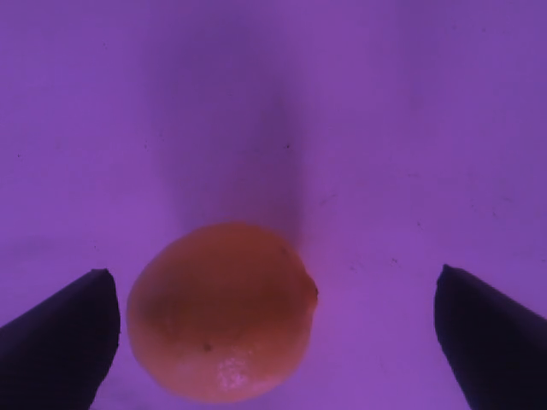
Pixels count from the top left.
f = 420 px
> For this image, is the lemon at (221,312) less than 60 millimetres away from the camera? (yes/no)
no
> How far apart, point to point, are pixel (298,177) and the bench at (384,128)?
38 millimetres
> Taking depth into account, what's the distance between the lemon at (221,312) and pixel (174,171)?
82 millimetres
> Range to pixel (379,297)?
161 millimetres
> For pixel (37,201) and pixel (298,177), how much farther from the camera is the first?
40 millimetres
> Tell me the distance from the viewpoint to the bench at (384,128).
158 millimetres
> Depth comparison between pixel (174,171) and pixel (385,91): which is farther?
pixel (174,171)
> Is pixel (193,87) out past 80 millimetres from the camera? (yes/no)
yes
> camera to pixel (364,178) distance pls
160 millimetres
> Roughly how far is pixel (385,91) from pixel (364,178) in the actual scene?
33 millimetres
